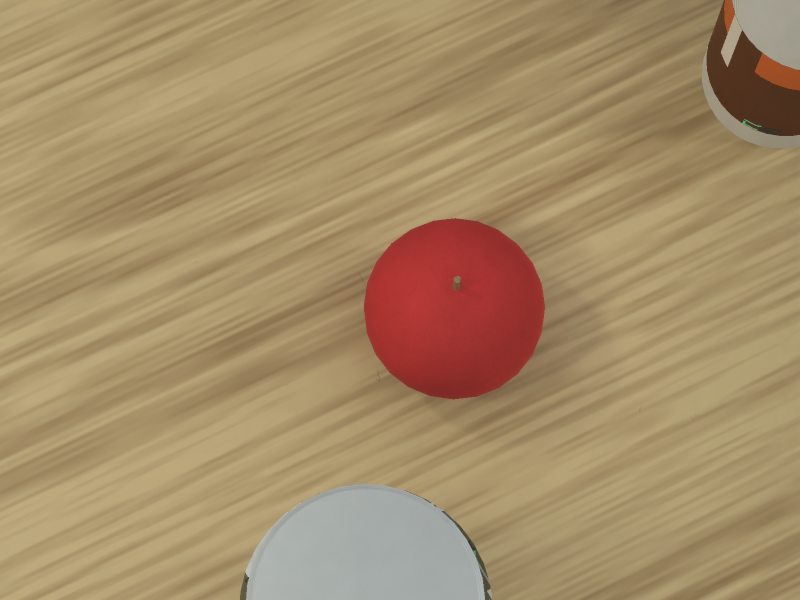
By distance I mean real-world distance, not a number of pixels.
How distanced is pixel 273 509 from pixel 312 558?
15.5cm

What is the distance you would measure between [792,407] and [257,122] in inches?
9.10

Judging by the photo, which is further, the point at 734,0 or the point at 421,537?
the point at 734,0

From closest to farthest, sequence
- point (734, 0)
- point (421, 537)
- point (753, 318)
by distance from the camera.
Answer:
point (421, 537) < point (734, 0) < point (753, 318)

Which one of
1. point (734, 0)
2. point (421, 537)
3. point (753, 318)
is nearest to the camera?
point (421, 537)

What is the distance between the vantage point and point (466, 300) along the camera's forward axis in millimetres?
852

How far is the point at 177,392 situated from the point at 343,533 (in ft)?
0.590

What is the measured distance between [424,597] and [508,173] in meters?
0.239

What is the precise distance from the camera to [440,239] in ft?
2.832

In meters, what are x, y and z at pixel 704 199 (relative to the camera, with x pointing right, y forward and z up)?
(0.117, 0.926, 0.039)

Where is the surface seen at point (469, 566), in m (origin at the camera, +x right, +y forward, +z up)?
(0.021, 0.740, -0.082)

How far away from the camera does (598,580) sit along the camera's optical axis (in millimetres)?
888

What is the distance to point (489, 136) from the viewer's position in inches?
36.69

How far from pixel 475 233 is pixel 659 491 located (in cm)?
12.1

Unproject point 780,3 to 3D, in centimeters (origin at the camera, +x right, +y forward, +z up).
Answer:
(13.0, 82.7, 10.2)

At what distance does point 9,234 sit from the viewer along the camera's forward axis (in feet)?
3.022

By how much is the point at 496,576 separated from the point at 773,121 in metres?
0.199

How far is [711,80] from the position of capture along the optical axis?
3.014 ft

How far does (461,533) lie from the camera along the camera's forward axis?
2.442 feet

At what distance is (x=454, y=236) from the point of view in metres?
0.864

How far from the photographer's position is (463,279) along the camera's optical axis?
0.854 meters
